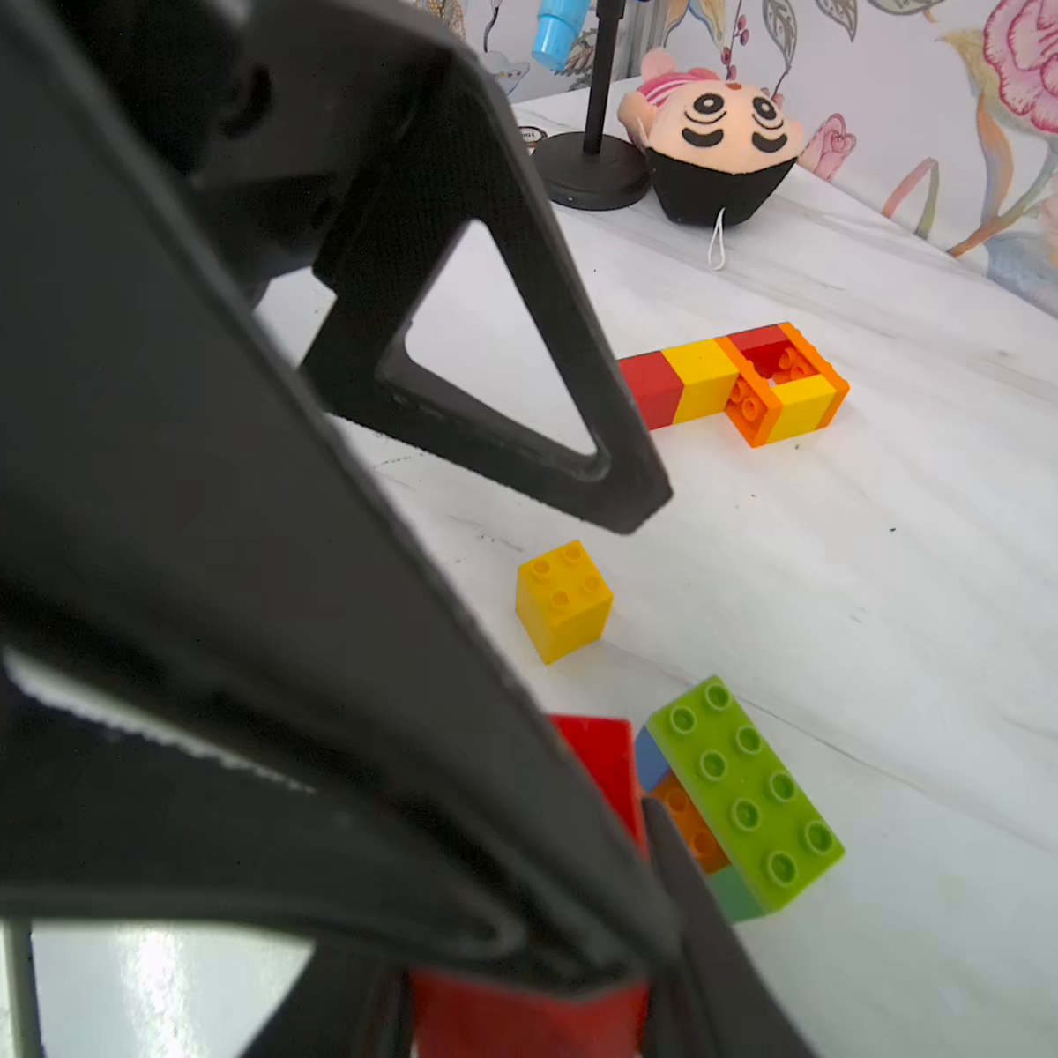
In 'the green brick at (781,846) is ___ the camera than the yellow brick at (704,368)', which phrase, closer to or farther from, would make the sentence right? Answer: Closer to.
If the rule is 'grab the green brick at (781,846) unless it is farther from the camera than the yellow brick at (704,368)', should the green brick at (781,846) be grabbed? Answer: Yes.
Reading the photo row by row from the top, which of the green brick at (781,846) or the yellow brick at (704,368) would you reach first? Answer: The yellow brick.
